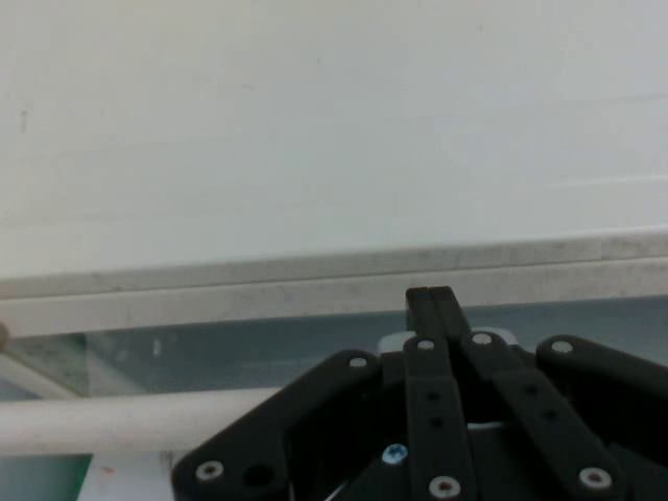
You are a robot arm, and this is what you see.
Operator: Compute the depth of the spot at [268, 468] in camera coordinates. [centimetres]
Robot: 10.8 cm
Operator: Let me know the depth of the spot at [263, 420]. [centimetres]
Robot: 12.0 cm
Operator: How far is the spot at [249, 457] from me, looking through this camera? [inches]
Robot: 4.3 in
